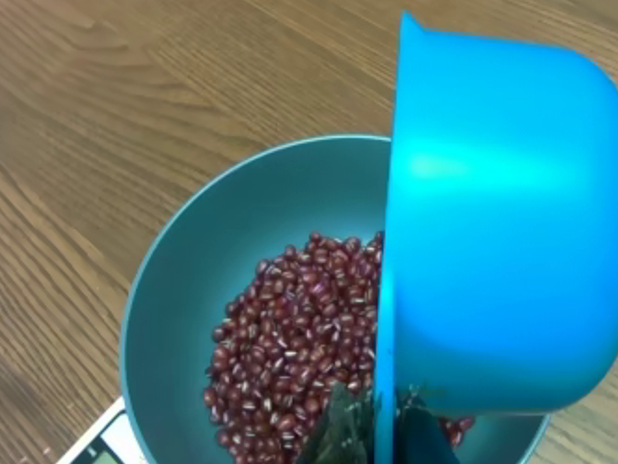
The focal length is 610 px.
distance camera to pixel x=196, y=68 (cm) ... 44.4
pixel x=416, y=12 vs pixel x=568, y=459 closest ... pixel x=568, y=459
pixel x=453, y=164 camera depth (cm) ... 8.4
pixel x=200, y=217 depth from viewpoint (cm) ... 26.9
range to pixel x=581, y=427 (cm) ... 29.5
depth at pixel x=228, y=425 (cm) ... 26.6
